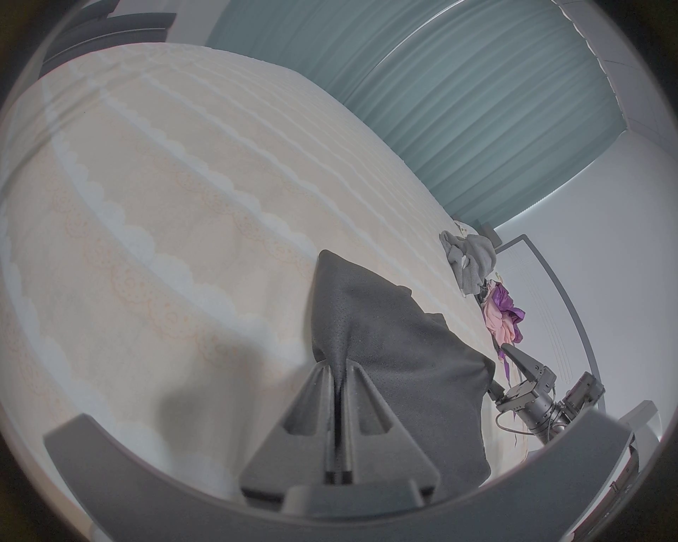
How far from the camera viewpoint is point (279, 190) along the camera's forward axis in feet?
0.508

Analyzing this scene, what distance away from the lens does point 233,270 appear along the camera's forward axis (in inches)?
3.90

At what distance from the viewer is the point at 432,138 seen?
1.094m

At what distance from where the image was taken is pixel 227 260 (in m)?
0.099

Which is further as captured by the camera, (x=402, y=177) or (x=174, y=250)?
(x=402, y=177)

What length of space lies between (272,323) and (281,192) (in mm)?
118

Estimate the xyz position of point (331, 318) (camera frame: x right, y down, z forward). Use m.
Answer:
(-0.004, 0.030, 0.113)

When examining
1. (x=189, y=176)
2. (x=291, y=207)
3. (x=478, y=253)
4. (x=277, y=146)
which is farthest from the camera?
(x=478, y=253)

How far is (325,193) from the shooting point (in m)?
0.202

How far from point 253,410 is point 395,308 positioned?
0.130 metres

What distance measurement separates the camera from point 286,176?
0.172m

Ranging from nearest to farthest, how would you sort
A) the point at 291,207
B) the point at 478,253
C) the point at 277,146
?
1. the point at 291,207
2. the point at 277,146
3. the point at 478,253

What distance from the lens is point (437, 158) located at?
1189 millimetres

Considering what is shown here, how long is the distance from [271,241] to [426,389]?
0.617ft

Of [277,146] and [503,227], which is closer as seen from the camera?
[277,146]

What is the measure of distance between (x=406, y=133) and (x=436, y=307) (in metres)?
1.440

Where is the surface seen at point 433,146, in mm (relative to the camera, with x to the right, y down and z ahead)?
(723, -954, 1136)

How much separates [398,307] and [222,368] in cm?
13.9

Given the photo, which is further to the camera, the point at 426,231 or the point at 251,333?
the point at 426,231

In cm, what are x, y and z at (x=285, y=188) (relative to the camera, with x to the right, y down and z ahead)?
(-5.0, -7.8, 16.2)

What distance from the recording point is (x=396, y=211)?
1.111ft

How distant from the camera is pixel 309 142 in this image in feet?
0.812

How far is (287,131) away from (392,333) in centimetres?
29.6
